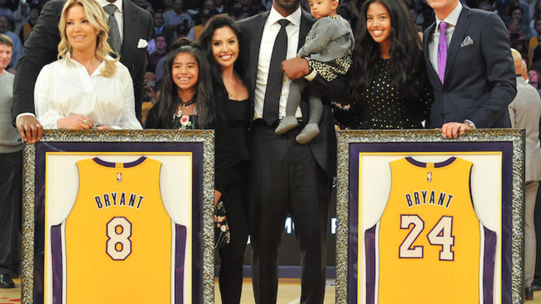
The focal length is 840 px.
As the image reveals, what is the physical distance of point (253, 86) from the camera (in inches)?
164

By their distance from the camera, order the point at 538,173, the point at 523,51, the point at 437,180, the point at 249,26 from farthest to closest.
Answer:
1. the point at 523,51
2. the point at 538,173
3. the point at 249,26
4. the point at 437,180

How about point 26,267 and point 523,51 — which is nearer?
point 26,267

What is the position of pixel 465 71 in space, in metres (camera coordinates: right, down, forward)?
(0.88, -0.36, 3.79)

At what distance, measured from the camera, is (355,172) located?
144 inches

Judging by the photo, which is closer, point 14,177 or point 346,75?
point 346,75

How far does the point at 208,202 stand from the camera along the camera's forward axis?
12.0ft

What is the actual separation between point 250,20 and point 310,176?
878 millimetres

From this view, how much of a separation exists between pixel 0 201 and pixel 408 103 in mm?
4050

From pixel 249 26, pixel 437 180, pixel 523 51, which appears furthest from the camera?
pixel 523 51

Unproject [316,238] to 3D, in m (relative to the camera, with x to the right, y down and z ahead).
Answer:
(0.22, 0.43, 4.14)

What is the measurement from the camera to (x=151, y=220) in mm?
3655

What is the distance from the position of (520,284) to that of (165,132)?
5.37 feet

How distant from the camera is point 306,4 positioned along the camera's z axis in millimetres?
12978

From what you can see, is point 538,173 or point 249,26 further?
point 538,173

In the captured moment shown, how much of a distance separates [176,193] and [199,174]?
0.13 metres

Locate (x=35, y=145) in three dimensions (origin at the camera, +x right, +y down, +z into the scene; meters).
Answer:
(-1.02, -0.03, 3.65)

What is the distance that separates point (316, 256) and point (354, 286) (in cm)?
53

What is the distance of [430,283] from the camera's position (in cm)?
359

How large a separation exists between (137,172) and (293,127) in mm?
818

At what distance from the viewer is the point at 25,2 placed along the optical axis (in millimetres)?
13812

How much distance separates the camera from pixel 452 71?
3.80 m

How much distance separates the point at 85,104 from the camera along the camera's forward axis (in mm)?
3796
